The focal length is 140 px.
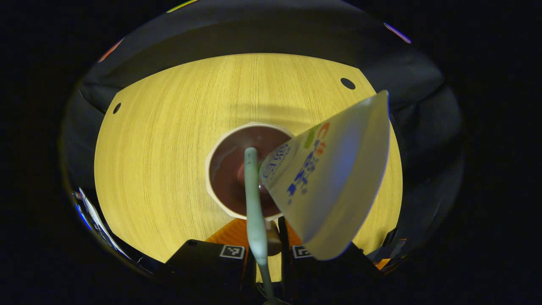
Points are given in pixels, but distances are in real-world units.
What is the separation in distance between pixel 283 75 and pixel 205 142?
0.258 m

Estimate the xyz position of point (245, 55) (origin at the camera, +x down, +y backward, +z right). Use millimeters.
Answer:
(-337, -291, -72)

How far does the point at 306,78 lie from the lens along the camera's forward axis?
0.284 m

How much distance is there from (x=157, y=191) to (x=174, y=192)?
0.179ft

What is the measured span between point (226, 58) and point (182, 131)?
0.904ft

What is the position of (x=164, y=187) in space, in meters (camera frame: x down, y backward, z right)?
(0.077, -0.215, -0.222)

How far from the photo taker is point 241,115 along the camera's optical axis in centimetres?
25.8

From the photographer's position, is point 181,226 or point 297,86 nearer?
point 181,226

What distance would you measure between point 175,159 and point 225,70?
0.281m

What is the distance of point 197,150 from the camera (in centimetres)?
23.8

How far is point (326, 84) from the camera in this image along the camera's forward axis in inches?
11.18

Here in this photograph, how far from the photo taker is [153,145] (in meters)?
0.233

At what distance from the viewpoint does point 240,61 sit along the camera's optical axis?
0.285 m

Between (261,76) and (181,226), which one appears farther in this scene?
(261,76)

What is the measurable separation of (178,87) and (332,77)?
0.430 metres

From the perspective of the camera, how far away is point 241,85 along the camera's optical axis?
27.1cm

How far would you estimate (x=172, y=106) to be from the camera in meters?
0.255

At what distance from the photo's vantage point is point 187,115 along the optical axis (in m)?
0.252

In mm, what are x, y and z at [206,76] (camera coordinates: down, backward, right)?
(-236, -273, -166)

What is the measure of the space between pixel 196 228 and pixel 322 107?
397mm
